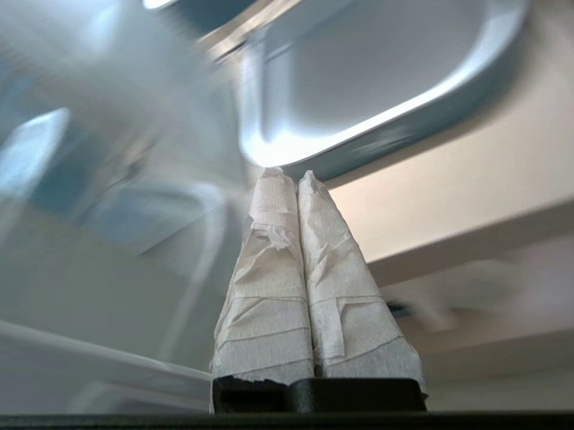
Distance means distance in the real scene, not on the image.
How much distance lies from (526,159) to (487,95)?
95 millimetres

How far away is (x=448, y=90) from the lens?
41.8 centimetres

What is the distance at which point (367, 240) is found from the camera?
1.460 feet

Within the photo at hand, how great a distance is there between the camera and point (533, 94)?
15.98 inches

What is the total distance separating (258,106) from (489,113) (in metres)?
0.338

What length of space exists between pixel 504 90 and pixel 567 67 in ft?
0.176

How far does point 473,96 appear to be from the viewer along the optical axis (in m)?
0.431

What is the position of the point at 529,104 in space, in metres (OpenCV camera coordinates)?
(0.241, -0.111, 0.404)

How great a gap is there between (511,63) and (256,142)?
0.327 metres

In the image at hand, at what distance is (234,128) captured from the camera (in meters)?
0.649

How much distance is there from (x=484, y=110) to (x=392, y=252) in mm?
183

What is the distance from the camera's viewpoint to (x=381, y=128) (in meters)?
0.447

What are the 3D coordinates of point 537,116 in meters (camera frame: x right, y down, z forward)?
(0.243, -0.096, 0.394)

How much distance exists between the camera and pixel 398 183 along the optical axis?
0.456m

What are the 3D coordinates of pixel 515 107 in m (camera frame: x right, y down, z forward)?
(0.232, -0.110, 0.412)

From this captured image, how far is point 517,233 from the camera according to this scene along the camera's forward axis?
15.66 inches

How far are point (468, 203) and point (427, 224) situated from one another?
0.043 meters

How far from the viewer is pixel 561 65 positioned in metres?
0.401
